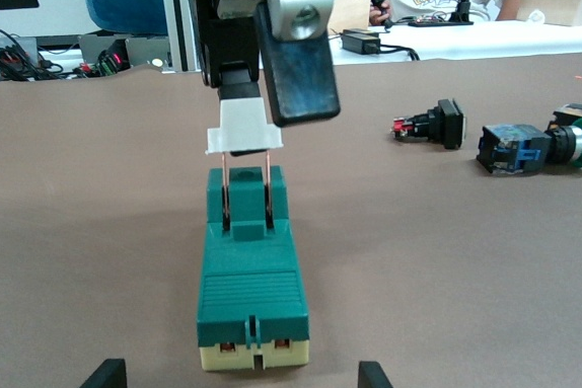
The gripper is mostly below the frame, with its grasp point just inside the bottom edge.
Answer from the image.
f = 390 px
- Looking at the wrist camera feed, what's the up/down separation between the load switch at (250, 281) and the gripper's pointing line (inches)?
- Moving 1.7 in up aligns it.
